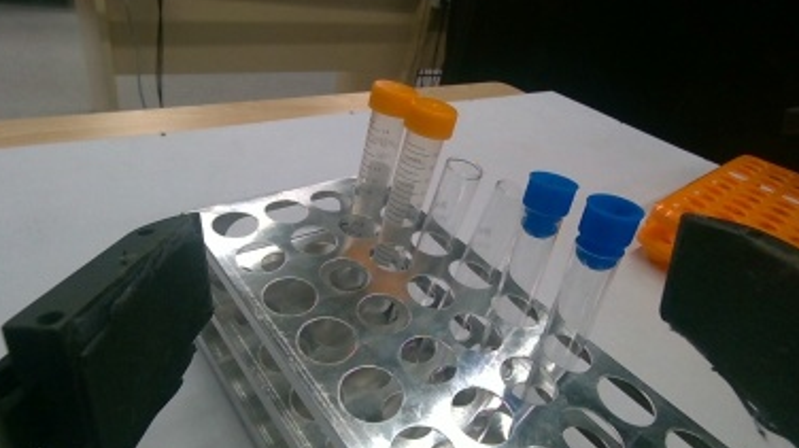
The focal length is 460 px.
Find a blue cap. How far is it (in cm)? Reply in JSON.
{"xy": [551, 192], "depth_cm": 15.0}
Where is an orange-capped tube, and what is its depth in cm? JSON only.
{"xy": [432, 117], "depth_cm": 18.5}
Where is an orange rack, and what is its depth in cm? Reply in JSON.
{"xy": [751, 194], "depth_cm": 39.4}
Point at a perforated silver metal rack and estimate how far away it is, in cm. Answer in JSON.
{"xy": [368, 370], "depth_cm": 14.3}
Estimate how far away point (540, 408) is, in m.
0.143
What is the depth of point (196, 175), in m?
0.355
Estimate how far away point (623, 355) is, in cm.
27.4
